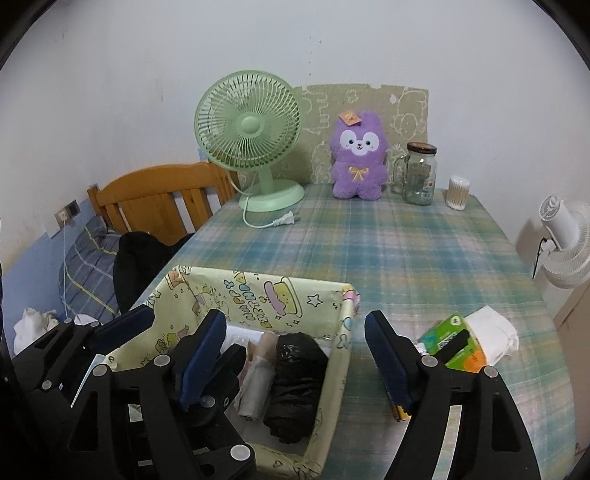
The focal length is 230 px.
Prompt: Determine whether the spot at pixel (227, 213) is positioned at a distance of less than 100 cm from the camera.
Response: yes

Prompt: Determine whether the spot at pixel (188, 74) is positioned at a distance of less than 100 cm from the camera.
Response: yes

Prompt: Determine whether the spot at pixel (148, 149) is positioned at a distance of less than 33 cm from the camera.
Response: no

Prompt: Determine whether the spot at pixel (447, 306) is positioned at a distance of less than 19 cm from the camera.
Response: no

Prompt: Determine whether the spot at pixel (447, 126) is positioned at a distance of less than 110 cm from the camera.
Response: yes

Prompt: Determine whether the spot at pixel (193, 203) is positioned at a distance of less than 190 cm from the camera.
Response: yes

